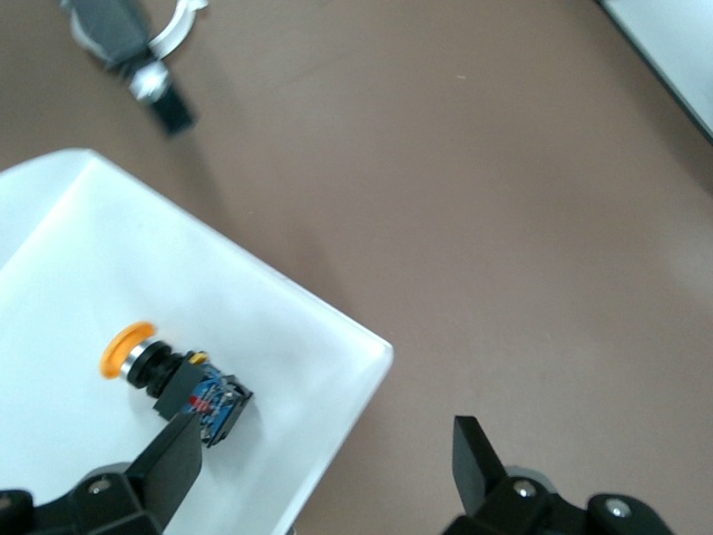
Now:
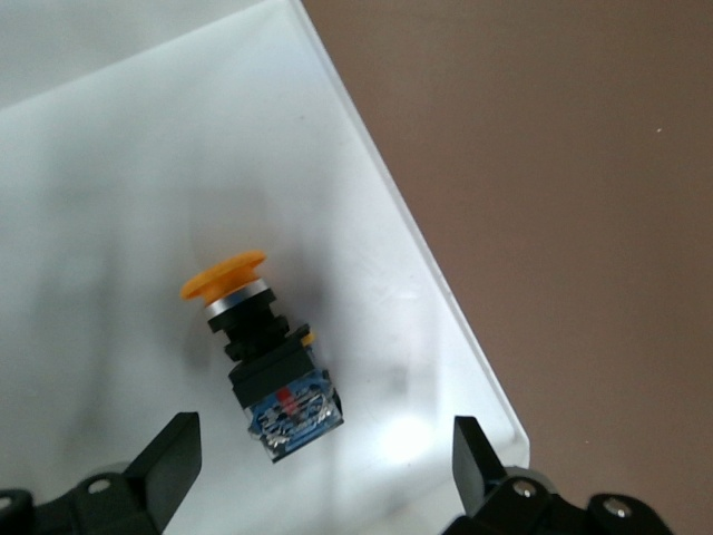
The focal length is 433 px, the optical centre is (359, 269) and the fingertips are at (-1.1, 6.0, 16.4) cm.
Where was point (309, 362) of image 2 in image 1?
[200, 371]
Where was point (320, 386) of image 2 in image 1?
[215, 382]
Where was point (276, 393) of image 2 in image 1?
[188, 401]
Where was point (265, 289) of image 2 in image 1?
[154, 342]
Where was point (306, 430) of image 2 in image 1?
[220, 415]
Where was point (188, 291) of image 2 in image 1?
[103, 369]
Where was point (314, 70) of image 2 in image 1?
[136, 192]
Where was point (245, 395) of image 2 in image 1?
[166, 413]
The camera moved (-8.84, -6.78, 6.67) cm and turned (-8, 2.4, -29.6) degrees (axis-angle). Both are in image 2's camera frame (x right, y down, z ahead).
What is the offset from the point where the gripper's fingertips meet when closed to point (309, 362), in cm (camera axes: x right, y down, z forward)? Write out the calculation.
In image 1: (200, 371)
Lens distortion: small
Without the rotation = (200, 371) rotated by (8, -2.4, 29.6) degrees = (167, 216)
Disparity in y = 216 - 362 = -146 px
Pixels from centre = 216 - 269 = -53 px
Depth = (focal length * move down - pixels from centre * move ahead) / disparity = (433 * (-6.78) - (-53) * 6.67) / (-146) = (-2935.74 - (-353.51)) / (-146) = -2582.23 / (-146) = 17.7 cm
Right of the camera = (x - centre x) * depth / focal length = (309 - 359) * 17.7 / 433 = -2.0 cm
Down from the camera = (y - centre y) * depth / focal length = (362 - 269) * 17.7 / 433 = 3.8 cm
Offset = (right, down, depth) - fingertips = (-2.0, 3.8, 17.7) - (-1.1, 6.0, 16.4) = (-0.9, -2.2, 1.3) cm
Would the fingertips close on that exact spot? no
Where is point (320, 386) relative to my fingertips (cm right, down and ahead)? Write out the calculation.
In image 1: (215, 382)
Lens distortion: small
Without the rotation = (215, 382) rotated by (8, -2.4, 29.6) degrees = (175, 233)
Disparity in y = 233 - 386 = -153 px
Pixels from centre = 233 - 269 = -36 px
Depth = (focal length * move down - pixels from centre * move ahead) / disparity = (433 * (-6.78) - (-36) * 6.67) / (-153) = (-2935.74 - (-240.12)) / (-153) = -2695.62 / (-153) = 17.6 cm
Right of the camera = (x - centre x) * depth / focal length = (320 - 359) * 17.6 / 433 = -1.6 cm
Down from the camera = (y - centre y) * depth / focal length = (386 - 269) * 17.6 / 433 = 4.8 cm
Offset = (right, down, depth) - fingertips = (-1.6, 4.8, 17.6) - (-1.1, 6.0, 16.4) = (-0.5, -1.2, 1.2) cm
Would the fingertips close on that exact spot? maybe
